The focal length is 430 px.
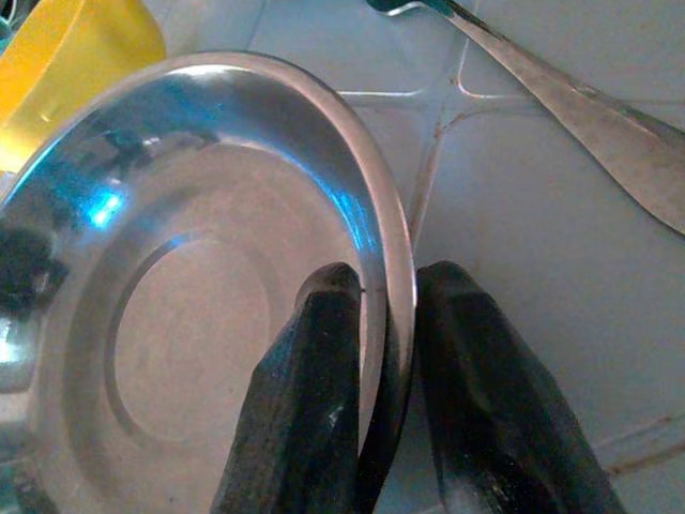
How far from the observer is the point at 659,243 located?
0.088 metres

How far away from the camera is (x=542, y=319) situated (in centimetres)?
9.3

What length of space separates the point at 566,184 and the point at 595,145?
11 mm

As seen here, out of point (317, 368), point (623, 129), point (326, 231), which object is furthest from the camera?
point (326, 231)

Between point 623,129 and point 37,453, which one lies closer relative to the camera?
point 623,129

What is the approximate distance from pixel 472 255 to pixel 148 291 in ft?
0.388

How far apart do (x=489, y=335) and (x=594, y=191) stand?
5.3cm

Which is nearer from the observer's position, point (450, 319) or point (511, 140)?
point (450, 319)

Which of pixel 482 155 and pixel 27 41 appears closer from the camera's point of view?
pixel 482 155

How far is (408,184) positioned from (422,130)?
18 millimetres

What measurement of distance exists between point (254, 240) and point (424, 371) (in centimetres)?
8.4

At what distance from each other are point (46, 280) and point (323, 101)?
130 millimetres

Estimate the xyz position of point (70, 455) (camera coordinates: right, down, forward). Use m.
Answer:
(-0.090, 0.068, 0.143)

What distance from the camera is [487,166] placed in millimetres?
113

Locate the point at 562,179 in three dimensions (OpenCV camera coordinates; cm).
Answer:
(5.2, -1.7, 10.3)

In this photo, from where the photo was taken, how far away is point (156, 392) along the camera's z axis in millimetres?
142

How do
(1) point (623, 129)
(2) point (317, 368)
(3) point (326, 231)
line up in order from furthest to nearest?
(3) point (326, 231)
(1) point (623, 129)
(2) point (317, 368)

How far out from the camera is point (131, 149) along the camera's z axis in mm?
160

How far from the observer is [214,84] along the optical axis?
133 millimetres

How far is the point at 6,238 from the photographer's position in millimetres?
156

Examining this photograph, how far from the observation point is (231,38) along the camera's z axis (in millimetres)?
191

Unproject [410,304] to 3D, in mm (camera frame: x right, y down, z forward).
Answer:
(12, 10, 78)

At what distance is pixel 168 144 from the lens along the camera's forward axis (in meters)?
0.159
